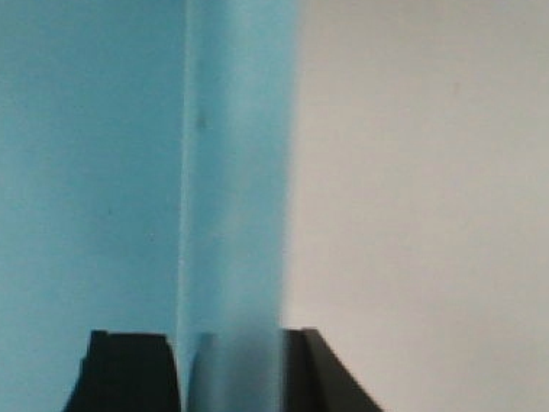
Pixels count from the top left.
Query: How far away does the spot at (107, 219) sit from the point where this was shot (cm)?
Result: 19 cm.
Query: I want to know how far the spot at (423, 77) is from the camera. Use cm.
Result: 28 cm.
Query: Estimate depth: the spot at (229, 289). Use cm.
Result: 11 cm.
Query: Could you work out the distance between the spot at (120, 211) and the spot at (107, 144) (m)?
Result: 0.02 m.
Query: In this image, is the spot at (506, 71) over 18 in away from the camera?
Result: No.
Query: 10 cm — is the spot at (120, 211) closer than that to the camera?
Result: No.
